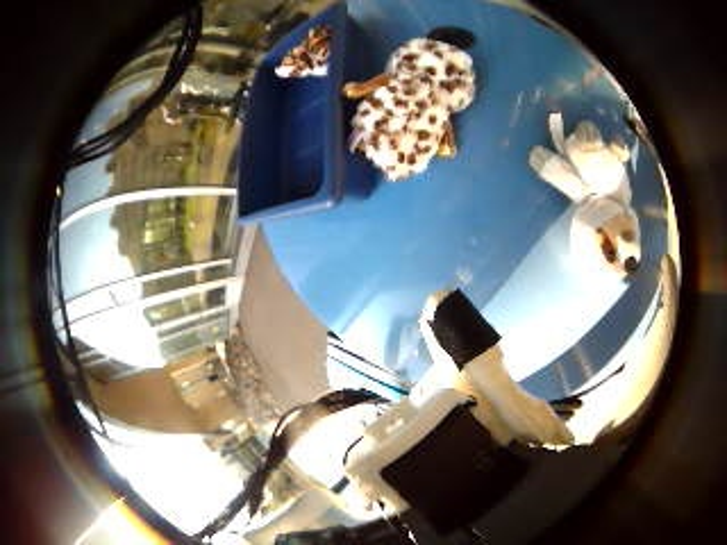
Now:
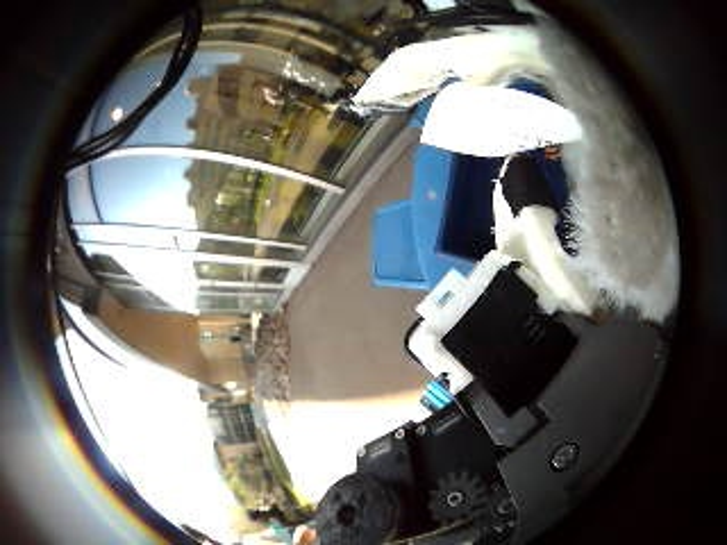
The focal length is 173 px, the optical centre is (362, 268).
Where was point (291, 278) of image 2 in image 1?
[232, 295]
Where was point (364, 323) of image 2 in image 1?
[306, 316]
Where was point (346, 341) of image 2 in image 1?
[298, 340]
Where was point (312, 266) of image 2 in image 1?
[246, 276]
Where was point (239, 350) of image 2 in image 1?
[221, 387]
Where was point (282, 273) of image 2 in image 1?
[223, 293]
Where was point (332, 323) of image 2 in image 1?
[281, 326]
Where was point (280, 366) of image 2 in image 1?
[258, 387]
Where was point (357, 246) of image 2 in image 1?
hidden
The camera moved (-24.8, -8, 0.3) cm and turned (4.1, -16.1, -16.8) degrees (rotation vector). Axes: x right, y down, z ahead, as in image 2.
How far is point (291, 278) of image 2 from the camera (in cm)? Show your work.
Same point in image 1: (232, 295)
Lens distortion: too large to triangulate
Depth by eye ~ 299.3 cm
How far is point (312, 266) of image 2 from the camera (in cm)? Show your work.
Same point in image 1: (246, 276)
Lens distortion: too large to triangulate
Depth by eye ~ 281.4 cm
